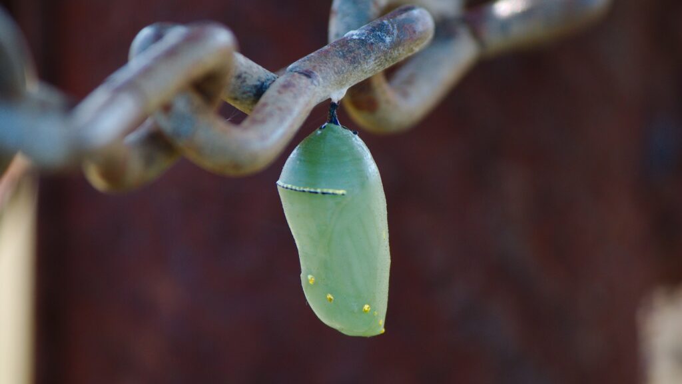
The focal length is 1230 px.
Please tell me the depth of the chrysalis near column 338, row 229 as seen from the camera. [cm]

16.0 cm

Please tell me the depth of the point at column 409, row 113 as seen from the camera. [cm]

15.6 cm

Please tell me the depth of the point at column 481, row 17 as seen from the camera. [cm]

17.8 cm

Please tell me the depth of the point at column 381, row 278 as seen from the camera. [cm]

16.7 cm

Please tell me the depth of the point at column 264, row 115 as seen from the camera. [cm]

12.2 cm

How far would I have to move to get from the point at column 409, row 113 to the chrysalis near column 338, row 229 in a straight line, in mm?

18 mm

